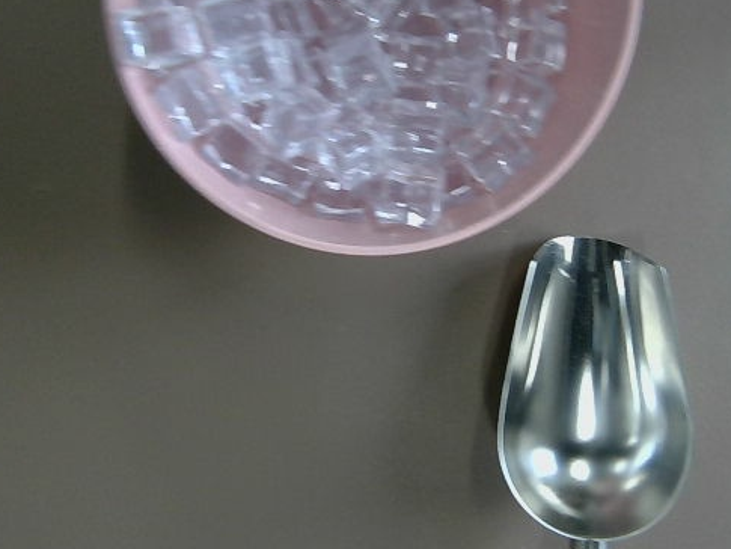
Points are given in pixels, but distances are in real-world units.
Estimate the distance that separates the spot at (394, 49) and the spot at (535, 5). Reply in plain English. A string stretched from the spot at (394, 49) to the spot at (535, 5) would measure 0.07 meters.
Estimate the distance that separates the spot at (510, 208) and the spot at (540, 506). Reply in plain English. A string stretched from the spot at (510, 208) to the spot at (540, 506) would measure 0.16 meters.
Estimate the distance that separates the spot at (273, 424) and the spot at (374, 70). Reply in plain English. A string stretched from the spot at (273, 424) to the spot at (374, 70) would measure 0.19 meters.
